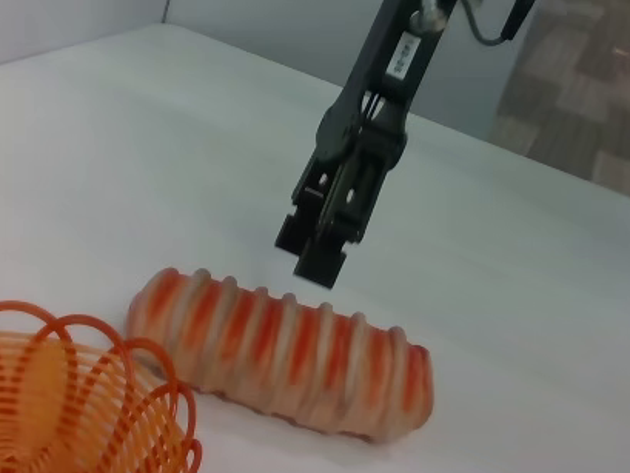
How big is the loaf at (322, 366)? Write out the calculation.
Actual size ≈ 13.9 cm
Edges: (130, 308), (432, 400)
Size in the image = sqrt((432 - 130)^2 + (400 - 308)^2) = 316 px
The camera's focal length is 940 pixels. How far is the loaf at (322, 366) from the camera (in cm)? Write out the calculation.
Distance = focal length * actual size / size in the image = 940 * 13.9 / 316 = 41.3 cm
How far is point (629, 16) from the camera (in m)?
5.631
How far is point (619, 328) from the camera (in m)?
0.582
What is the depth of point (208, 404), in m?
0.409
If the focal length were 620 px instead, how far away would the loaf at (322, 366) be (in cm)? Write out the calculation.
Distance = focal length * actual size / size in the image = 620 * 13.9 / 316 = 27.3 cm
